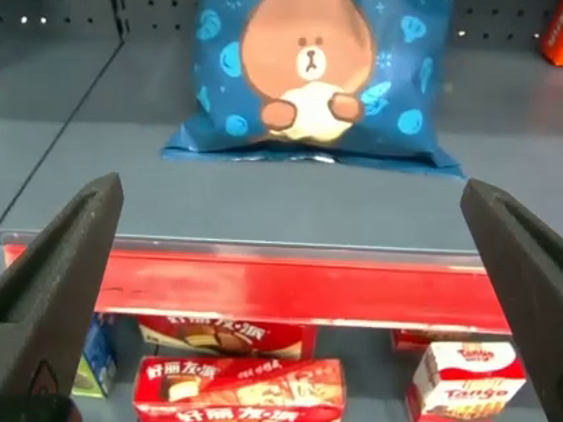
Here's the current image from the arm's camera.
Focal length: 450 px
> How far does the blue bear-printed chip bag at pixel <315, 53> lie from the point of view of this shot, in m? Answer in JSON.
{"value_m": 0.272}
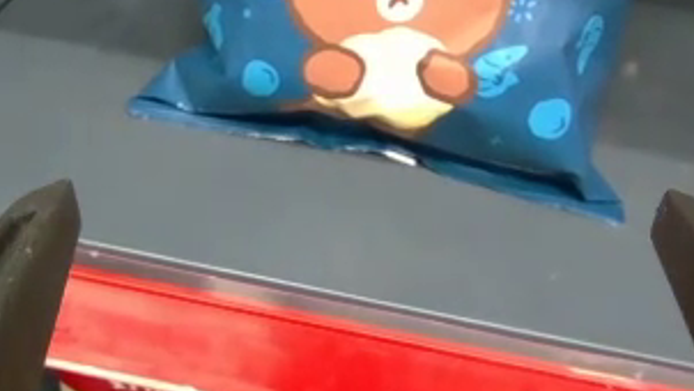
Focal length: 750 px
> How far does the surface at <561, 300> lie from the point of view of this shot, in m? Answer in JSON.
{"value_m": 0.280}
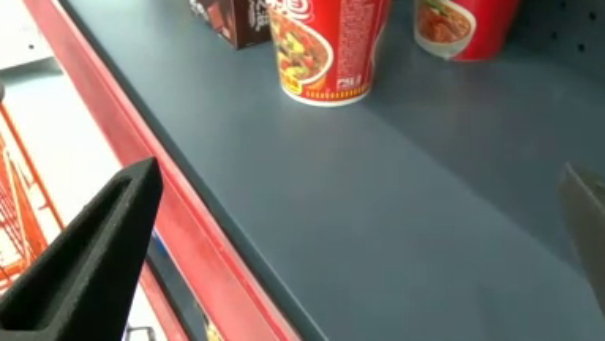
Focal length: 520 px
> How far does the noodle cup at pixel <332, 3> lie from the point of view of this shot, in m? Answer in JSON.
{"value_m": 0.286}
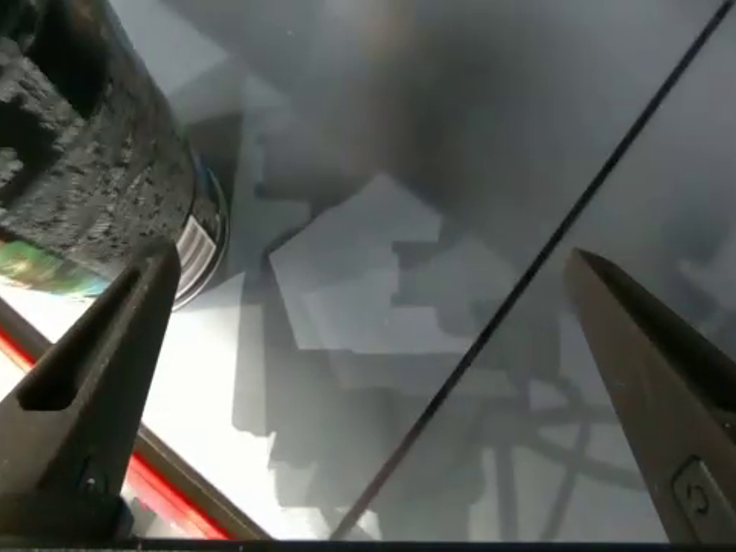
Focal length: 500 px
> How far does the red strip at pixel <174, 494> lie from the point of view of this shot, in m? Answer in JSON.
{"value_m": 0.170}
